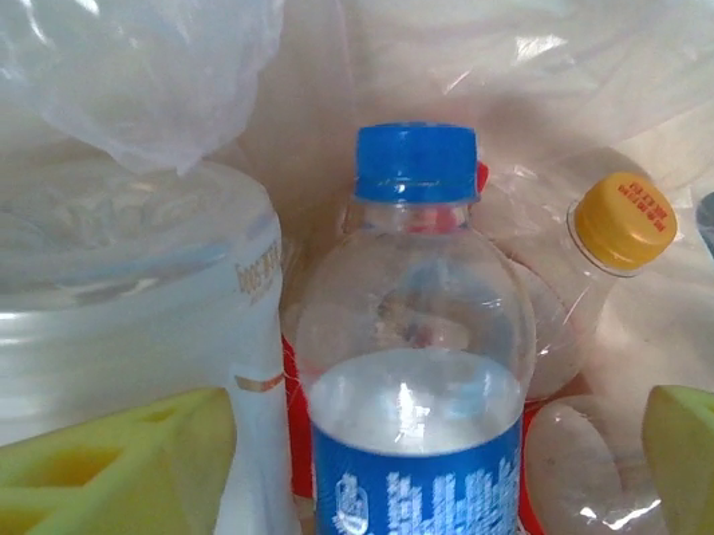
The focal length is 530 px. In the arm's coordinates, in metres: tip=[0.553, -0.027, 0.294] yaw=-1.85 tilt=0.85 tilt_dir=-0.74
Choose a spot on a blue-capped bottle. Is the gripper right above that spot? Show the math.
Blue-capped bottle: pixel (430, 421)
Where the gripper would land: (370, 403)
Gap right in the picture ≈ 0.013 m
Gap up in the picture ≈ -0.004 m
Picture right, in the arm's axes = (cos(yaw), sin(yaw)) = (cos(-1.85), sin(-1.85)) = (-0.276, -0.961)
Picture up, in the arm's axes = (-sin(yaw), cos(yaw)) = (0.961, -0.276)
Move = gap right × picture right + gap up × picture up = 0.013 × (-0.276, -0.961) + (-0.004) × (0.961, -0.276) = (-0.007, -0.011) m
New position = tip + move = (0.553, -0.027) + (-0.007, -0.011) = (0.546, -0.038) m
Distance to move = √((-0.007)² + (-0.011)²) = 0.013 m
Lined up (within 0.02 m)? 0.013 < 0.02, so yes
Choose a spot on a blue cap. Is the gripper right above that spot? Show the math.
Blue cap: pixel (411, 162)
Where the gripper would land: (370, 403)
Gap right in the picture ≈ 0.002 m
Gap up in the picture ≈ 0.055 m
Picture right, in the arm's axes = (cos(yaw), sin(yaw)) = (cos(-1.85), sin(-1.85)) = (-0.276, -0.961)
Picture up, in the arm's axes = (-sin(yaw), cos(yaw)) = (0.961, -0.276)
Move = gap right × picture right + gap up × picture up = 0.002 × (-0.276, -0.961) + 0.055 × (0.961, -0.276) = (0.052, -0.017) m
New position = tip + move = (0.553, -0.027) + (0.052, -0.017) = (0.605, -0.044) m
Distance to move = √(0.052² + (-0.017)²) = 0.055 m
Lined up (within 0.02 m)? 0.055 ≥ 0.02, so no
